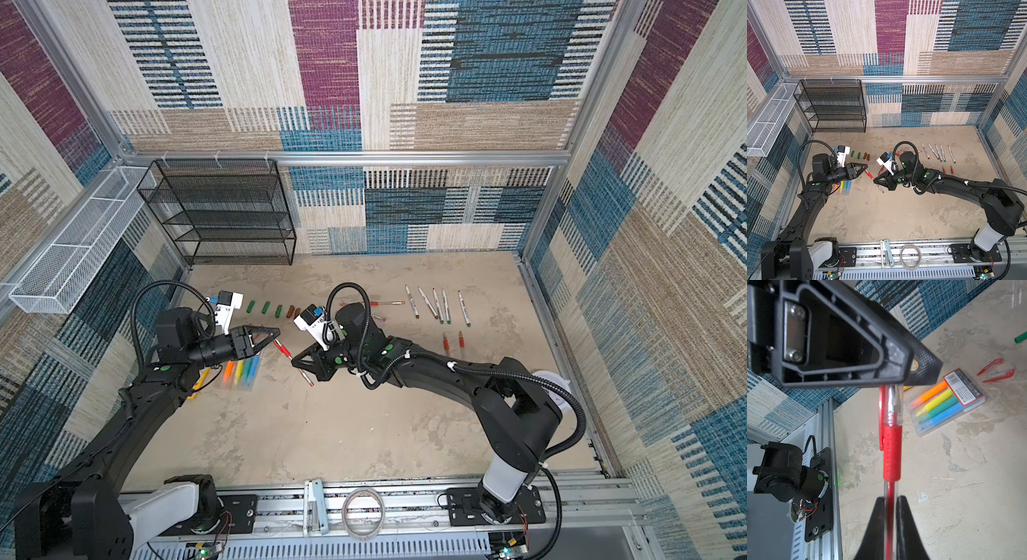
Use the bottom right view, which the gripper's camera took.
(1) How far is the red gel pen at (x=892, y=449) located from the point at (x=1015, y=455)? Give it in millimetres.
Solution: 230 millimetres
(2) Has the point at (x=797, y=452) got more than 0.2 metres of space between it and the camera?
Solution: yes
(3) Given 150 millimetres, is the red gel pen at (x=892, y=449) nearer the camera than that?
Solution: yes
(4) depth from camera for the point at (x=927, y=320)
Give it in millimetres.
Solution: 528 millimetres
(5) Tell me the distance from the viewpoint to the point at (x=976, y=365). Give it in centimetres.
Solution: 33.5 centimetres
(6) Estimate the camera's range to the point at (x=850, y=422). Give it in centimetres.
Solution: 47.7 centimetres
